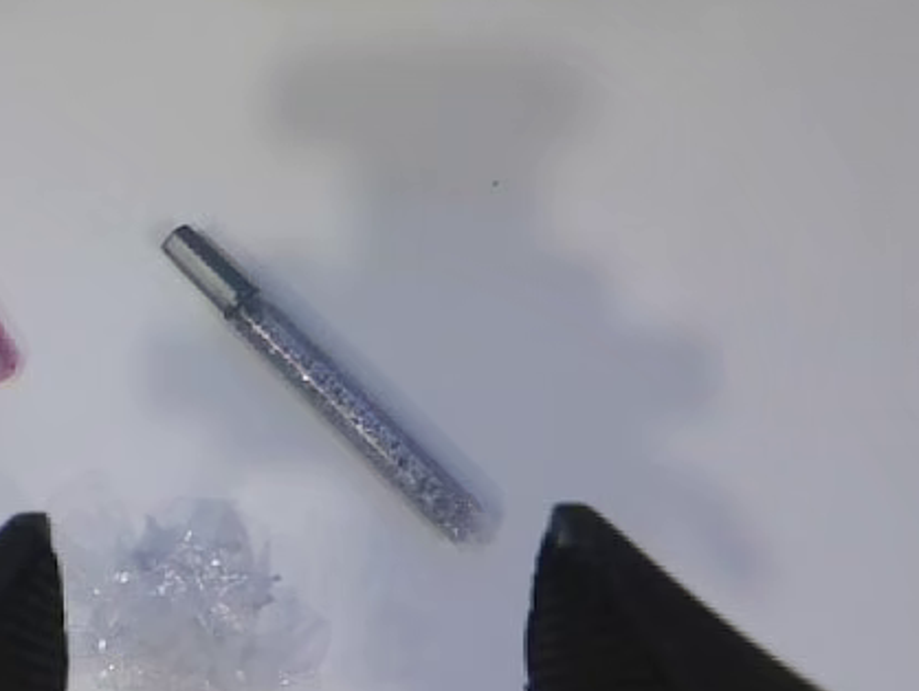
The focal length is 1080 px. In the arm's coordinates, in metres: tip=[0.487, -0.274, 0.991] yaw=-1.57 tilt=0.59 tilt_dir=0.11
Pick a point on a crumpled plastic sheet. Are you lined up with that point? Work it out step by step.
Crumpled plastic sheet: pixel (192, 615)
Where the gripper would land: (328, 508)
Offset right in the image ≈ -0.040 m
Offset up in the image ≈ -0.031 m
Image right, in the arm's axes = (cos(yaw), sin(yaw)) = (cos(-1.57), sin(-1.57)) = (0.001, -1.000)
Image up, in the arm's axes = (-sin(yaw), cos(yaw)) = (1.000, 0.001)
Move = offset right × image right + offset up × image up = -0.040 × (0.001, -1.000) + (-0.031) × (1.000, 0.001) = (-0.031, 0.040) m
Target = tip + move = (0.487, -0.274) + (-0.031, 0.040) = (0.456, -0.234) m
Distance to move = √((-0.031)² + 0.040²) = 0.051 m
Lined up (within 0.02 m)? 0.051 ≥ 0.02, so no
